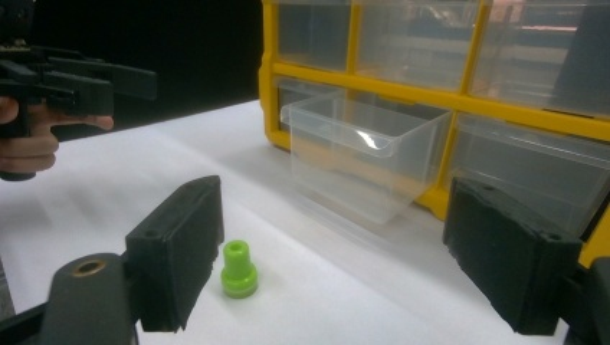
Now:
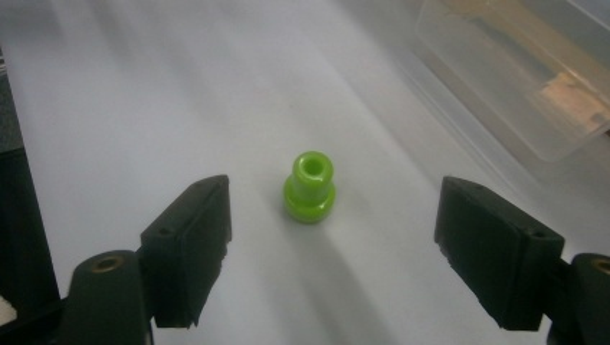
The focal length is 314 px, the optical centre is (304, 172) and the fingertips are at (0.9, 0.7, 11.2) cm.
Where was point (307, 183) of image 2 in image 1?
[233, 257]
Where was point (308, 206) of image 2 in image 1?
[237, 279]
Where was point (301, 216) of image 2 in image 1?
[234, 289]
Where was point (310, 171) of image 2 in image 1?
[233, 249]
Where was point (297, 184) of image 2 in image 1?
[227, 262]
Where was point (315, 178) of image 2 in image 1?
[237, 252]
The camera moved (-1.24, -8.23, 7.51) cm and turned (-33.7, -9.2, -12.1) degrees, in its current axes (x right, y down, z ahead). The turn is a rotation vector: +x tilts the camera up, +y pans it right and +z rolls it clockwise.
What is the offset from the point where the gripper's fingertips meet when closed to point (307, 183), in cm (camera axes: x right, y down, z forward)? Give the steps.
Same point in image 1: (233, 257)
Lens distortion: small
Without the rotation = (233, 257) rotated by (33.7, 9.2, 12.1) degrees = (288, 56)
Shift in y = 56 - 183 = -127 px
Pixels from centre = 56 - 172 = -116 px
Depth = (focal length * move down - pixels from centre * move ahead) / shift = (314 * (-8.23) - (-116) * 7.51) / (-127) = (-2584.22 - (-871.16)) / (-127) = -1713.06 / (-127) = 13.5 cm
Right of the camera = (x - centre x) * depth / focal length = (307 - 304) * 13.5 / 314 = 0.1 cm
Down from the camera = (y - centre y) * depth / focal length = (183 - 172) * 13.5 / 314 = 0.5 cm
Offset = (right, down, depth) - fingertips = (0.1, 0.5, 13.5) - (0.9, 0.7, 11.2) = (-0.8, -0.2, 2.3) cm
Is that point where the fingertips would close? no
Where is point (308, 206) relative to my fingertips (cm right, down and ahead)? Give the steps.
Same point in image 1: (237, 279)
Lens distortion: small
Without the rotation = (237, 279) rotated by (33.7, 9.2, 12.1) degrees = (289, 79)
Shift in y = 79 - 206 = -127 px
Pixels from centre = 79 - 172 = -93 px
Depth = (focal length * move down - pixels from centre * move ahead) / shift = (314 * (-8.23) - (-93) * 7.51) / (-127) = (-2584.22 - (-698.43)) / (-127) = -1885.79 / (-127) = 14.8 cm
Right of the camera = (x - centre x) * depth / focal length = (308 - 304) * 14.8 / 314 = 0.2 cm
Down from the camera = (y - centre y) * depth / focal length = (206 - 172) * 14.8 / 314 = 1.6 cm
Offset = (right, down, depth) - fingertips = (0.2, 1.6, 14.8) - (0.9, 0.7, 11.2) = (-0.7, 0.9, 3.6) cm
Is that point where the fingertips would close? no
